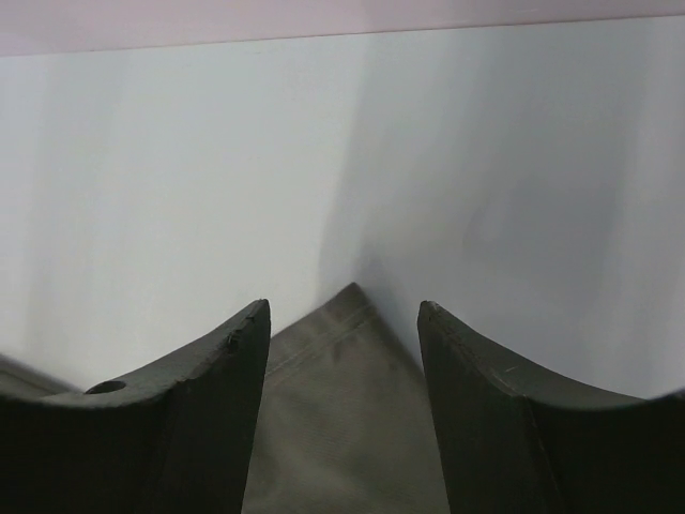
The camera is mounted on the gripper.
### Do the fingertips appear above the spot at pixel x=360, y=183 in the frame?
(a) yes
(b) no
(b)

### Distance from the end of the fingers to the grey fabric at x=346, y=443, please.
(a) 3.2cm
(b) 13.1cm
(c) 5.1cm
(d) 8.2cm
(d)

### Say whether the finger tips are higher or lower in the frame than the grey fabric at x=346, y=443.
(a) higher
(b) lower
(a)

